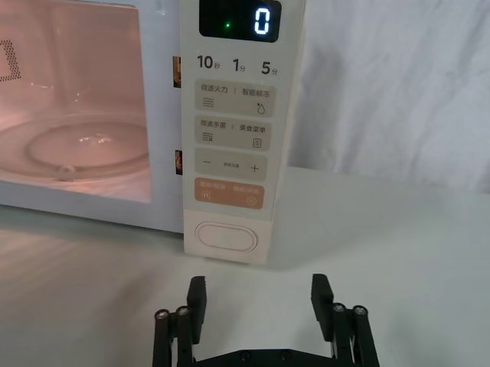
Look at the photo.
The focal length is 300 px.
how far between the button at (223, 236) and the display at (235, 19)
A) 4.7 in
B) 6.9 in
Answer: B)
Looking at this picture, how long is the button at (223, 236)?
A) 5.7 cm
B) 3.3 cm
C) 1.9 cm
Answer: A)
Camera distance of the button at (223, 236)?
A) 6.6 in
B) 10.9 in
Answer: B)
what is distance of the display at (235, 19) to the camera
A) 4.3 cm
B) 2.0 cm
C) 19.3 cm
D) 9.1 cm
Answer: C)
